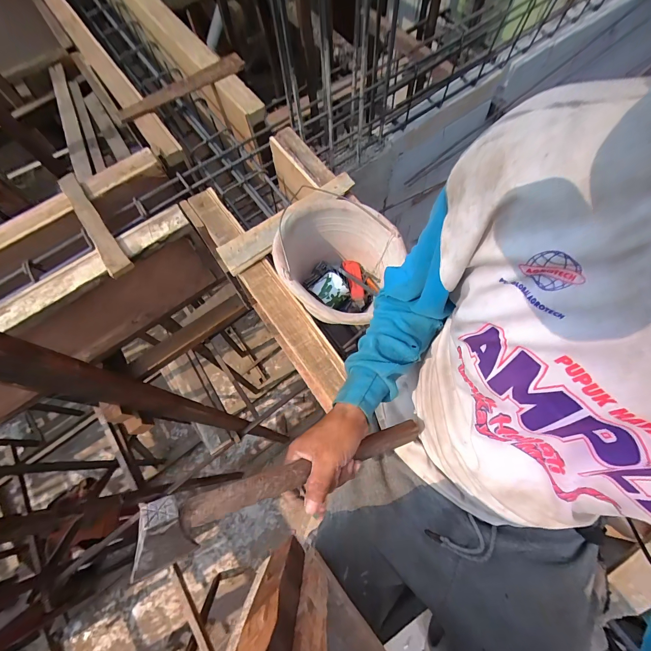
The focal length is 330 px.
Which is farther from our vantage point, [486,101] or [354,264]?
[486,101]

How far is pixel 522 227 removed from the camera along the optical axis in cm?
21.7

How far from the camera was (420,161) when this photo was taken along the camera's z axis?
1472 mm

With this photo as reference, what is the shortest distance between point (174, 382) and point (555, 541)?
7.295 feet

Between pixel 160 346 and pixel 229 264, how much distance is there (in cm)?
62.3

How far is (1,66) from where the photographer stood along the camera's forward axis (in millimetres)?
1828

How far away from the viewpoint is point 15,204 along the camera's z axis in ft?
3.338

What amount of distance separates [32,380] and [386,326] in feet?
2.454

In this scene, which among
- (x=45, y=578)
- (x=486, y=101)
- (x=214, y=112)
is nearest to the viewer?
(x=214, y=112)

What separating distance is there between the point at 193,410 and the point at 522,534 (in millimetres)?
1175

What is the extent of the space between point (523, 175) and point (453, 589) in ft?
1.768

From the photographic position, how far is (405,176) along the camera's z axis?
1462 millimetres

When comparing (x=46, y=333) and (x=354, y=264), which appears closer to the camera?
(x=354, y=264)

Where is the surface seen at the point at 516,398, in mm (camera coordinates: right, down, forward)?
(165, 63, 284)

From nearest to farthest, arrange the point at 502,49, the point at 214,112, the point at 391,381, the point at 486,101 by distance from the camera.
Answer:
the point at 391,381 → the point at 214,112 → the point at 502,49 → the point at 486,101

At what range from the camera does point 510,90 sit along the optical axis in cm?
153.4

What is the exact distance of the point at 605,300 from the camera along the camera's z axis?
0.620 feet

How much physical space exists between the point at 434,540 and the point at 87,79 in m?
2.462

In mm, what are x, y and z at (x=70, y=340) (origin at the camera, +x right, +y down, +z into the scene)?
(-722, 42, 930)

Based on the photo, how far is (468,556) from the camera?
0.458m

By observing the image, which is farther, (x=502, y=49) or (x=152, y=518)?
(x=502, y=49)

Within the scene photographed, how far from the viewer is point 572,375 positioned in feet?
0.740

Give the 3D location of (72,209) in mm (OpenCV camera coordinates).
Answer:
(-649, -298, 845)
